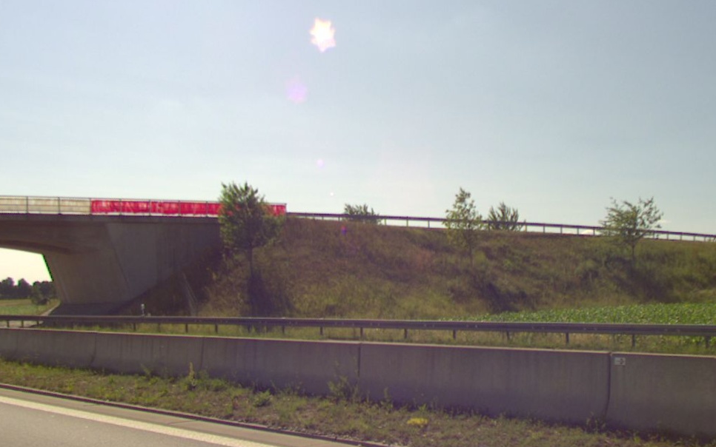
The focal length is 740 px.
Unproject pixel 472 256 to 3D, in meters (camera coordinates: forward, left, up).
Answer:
(58.33, -9.05, -2.58)

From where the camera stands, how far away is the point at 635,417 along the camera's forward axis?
23.8 feet

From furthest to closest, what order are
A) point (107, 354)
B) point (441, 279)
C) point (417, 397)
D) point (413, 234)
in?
point (413, 234), point (441, 279), point (107, 354), point (417, 397)

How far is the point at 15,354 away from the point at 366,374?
10.6 m

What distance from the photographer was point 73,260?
180 feet

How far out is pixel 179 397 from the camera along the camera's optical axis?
11.0 meters

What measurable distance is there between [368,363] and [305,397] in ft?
3.55

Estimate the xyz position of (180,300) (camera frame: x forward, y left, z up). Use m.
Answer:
(46.49, 11.22, -4.75)

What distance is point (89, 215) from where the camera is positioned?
5031 cm

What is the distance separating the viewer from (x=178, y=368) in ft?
41.0

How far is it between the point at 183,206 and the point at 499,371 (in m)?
46.4

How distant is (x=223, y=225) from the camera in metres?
47.1

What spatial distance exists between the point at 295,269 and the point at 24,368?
109 ft

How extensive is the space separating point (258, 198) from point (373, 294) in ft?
31.4

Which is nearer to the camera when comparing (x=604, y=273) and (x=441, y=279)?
(x=441, y=279)

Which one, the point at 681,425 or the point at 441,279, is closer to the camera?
the point at 681,425

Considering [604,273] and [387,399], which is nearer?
[387,399]

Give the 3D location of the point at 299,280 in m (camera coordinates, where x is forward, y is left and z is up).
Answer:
(47.76, 3.77, -3.58)

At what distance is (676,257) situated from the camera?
67.5 m

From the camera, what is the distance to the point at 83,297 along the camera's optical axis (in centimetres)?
5538

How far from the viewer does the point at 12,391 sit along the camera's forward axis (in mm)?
13457

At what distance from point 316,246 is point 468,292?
11176 mm

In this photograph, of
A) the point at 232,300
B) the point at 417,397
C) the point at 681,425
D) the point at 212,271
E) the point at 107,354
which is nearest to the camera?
the point at 681,425
